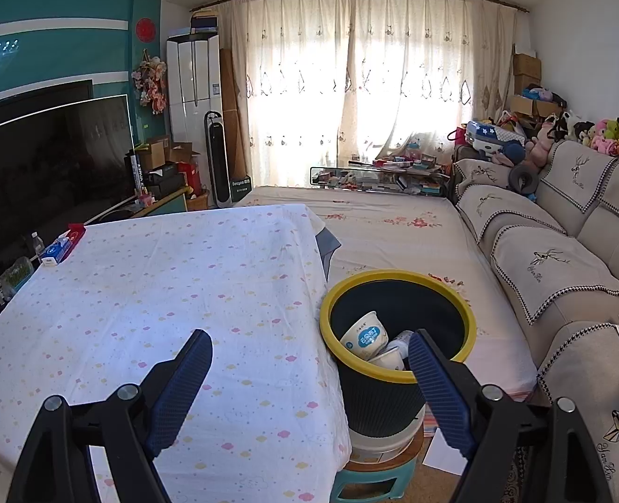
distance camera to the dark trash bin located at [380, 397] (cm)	35
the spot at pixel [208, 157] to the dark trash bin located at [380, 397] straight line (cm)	252
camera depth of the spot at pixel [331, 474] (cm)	17
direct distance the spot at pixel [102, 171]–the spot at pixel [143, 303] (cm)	189
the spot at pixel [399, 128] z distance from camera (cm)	252
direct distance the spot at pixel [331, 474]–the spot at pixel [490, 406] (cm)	18
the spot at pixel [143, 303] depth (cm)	35
